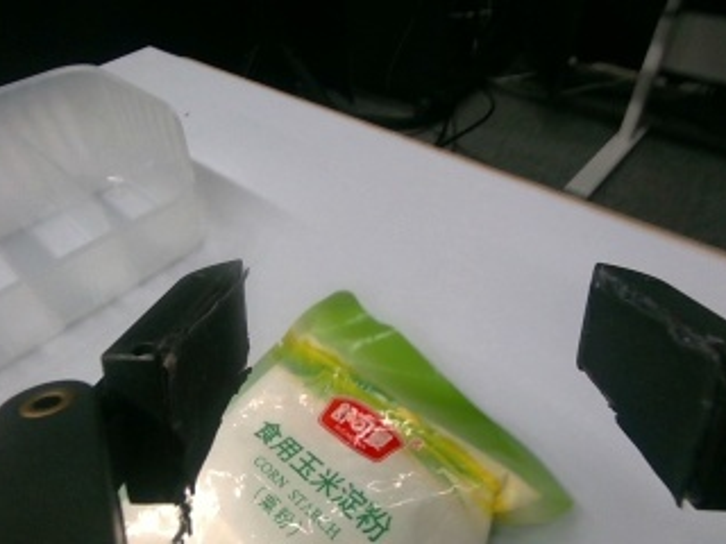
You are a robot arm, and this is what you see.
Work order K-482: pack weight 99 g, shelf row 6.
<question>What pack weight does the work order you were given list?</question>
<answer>99 g</answer>
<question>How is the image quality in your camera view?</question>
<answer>The picture is a bit soft and grainy, with a pale tabletop and a dark background.</answer>
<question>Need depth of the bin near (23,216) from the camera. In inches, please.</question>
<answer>14.1 inches</answer>
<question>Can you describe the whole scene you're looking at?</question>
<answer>A white and green bag of corn starch lies on a white table between my two black gripper fingers. A translucent plastic container sits on the left side of the table. Beyond the table's edge it is dark, with some cables and a pale metal leg on the floor.</answer>
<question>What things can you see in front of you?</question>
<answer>I can see a bag of corn starch, a translucent plastic container, a white table, my black gripper fingers and some dark cables in the background.</answer>
